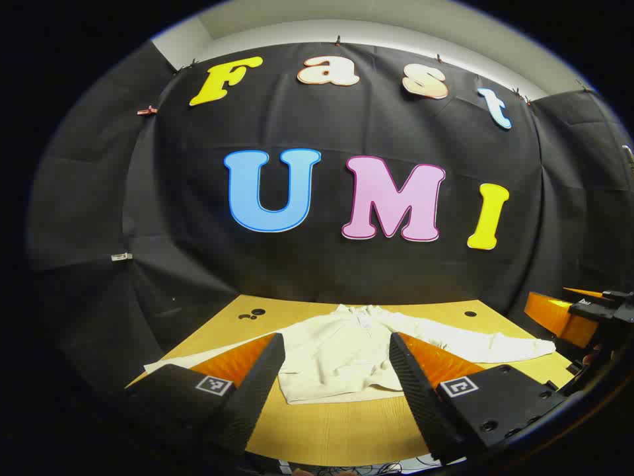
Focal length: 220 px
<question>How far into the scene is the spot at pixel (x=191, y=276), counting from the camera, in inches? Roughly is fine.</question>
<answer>30 inches, roughly.</answer>
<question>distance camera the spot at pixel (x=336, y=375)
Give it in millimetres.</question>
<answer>Close to 393 millimetres.</answer>
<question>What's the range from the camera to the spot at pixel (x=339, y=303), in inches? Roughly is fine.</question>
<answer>It's 32 inches away.</answer>
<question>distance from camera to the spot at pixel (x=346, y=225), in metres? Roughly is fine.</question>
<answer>I'd say 0.70 metres.</answer>
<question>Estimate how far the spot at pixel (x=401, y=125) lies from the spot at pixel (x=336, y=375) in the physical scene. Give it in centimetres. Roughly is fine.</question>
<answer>About 89 centimetres apart.</answer>
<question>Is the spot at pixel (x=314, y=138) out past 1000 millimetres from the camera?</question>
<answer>no</answer>
